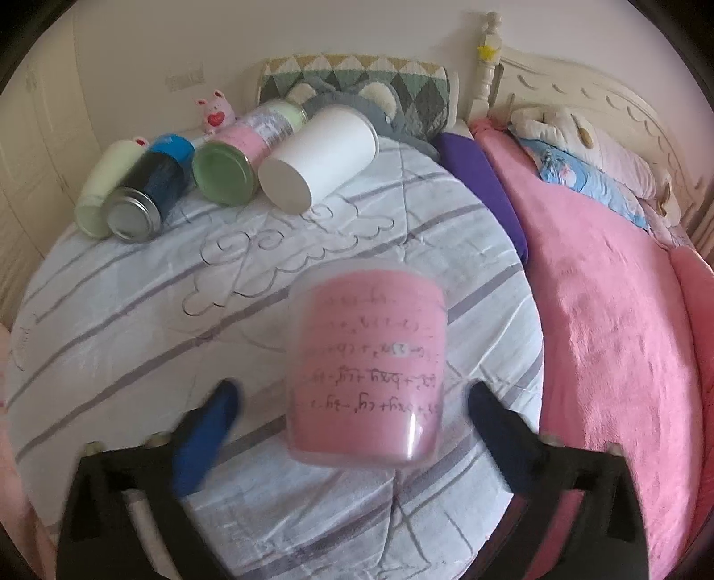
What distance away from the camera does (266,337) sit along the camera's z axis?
0.476ft

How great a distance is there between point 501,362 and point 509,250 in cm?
11.1

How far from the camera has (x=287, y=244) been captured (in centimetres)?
18.7

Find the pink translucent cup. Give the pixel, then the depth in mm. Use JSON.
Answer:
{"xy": [365, 370], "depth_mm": 83}

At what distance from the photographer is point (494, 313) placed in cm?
15.8

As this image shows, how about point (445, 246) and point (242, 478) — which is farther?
point (445, 246)

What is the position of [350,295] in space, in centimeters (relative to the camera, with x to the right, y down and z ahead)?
(-0.1, -0.4, 9.6)

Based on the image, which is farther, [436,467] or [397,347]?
[436,467]

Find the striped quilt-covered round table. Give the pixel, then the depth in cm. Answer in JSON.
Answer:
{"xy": [133, 312], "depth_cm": 15.1}

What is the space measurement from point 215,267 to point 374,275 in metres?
0.130

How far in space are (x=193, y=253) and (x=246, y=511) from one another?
0.582 ft

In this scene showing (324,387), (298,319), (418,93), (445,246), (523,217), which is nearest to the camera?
(324,387)

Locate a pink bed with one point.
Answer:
(603,312)

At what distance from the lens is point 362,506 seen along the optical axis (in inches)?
3.80

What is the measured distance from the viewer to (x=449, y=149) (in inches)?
25.00

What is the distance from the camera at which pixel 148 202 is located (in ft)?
0.545

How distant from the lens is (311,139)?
7.09 inches

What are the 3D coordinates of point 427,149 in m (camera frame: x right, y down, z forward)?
(0.209, -0.432, 0.652)

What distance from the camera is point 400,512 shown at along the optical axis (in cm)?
9.5

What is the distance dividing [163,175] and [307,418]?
0.238 meters
